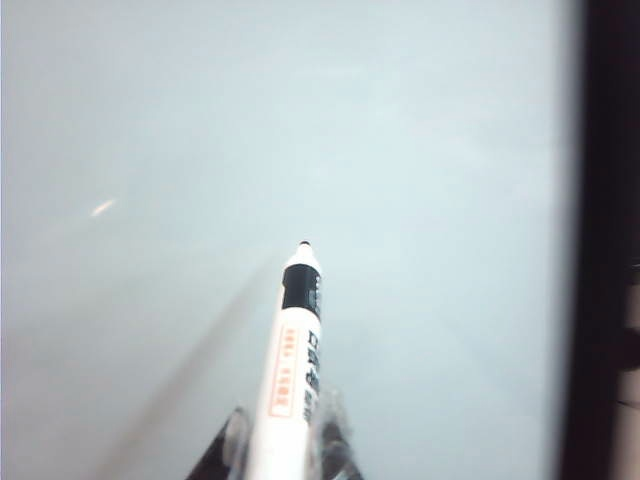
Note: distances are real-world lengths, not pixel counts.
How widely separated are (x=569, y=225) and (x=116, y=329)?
0.265 meters

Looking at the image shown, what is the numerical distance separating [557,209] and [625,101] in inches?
2.37

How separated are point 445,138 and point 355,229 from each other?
0.219ft

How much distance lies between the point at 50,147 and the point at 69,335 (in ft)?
0.370

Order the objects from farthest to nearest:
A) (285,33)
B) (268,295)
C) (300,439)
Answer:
(268,295), (285,33), (300,439)

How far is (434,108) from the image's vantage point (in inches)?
9.10

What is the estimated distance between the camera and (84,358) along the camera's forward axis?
28.1cm

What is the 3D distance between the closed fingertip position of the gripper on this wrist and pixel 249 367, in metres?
0.192

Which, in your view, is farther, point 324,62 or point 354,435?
point 354,435

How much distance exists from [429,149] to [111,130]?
0.166 metres

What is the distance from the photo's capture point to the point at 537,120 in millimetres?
230

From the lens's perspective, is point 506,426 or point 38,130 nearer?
point 38,130

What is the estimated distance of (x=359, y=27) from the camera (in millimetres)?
223

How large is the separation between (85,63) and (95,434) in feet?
0.752

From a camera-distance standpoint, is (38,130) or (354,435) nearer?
(38,130)

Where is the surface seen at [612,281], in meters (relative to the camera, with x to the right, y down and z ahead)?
(0.150, 0.023, 0.239)

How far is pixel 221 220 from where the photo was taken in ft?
0.821

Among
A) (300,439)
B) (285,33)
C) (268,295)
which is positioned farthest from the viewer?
(268,295)

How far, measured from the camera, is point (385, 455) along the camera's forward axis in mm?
295

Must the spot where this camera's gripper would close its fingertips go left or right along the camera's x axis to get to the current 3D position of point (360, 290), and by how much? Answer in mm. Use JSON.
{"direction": "right", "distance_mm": 29}

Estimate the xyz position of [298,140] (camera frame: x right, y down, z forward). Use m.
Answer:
(-0.014, -0.051, 0.238)

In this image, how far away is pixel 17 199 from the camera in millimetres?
251

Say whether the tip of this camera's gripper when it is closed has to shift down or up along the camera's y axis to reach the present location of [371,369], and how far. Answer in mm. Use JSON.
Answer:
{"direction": "down", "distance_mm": 42}

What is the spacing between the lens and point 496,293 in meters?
0.258

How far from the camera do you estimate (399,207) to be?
0.804 ft

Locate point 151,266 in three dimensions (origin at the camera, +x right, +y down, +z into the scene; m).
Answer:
(-0.099, 0.016, 0.260)

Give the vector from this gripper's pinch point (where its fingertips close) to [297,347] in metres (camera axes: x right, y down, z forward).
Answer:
(0.002, -0.010, 0.017)
